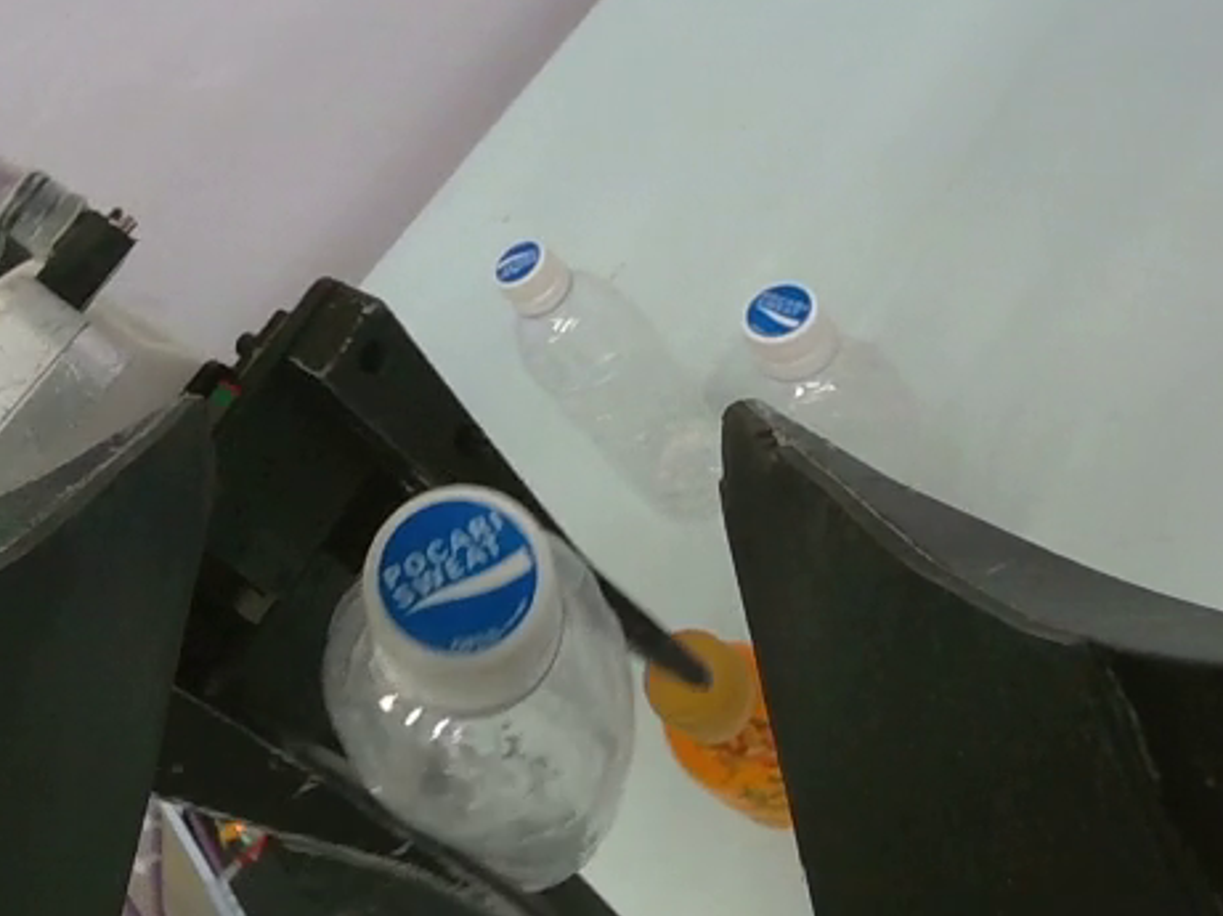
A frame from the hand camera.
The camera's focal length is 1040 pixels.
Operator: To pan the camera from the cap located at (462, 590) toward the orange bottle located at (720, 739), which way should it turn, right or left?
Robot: Right
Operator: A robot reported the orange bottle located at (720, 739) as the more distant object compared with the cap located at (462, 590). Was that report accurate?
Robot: Yes
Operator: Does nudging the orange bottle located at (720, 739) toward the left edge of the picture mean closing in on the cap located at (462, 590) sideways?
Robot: Yes
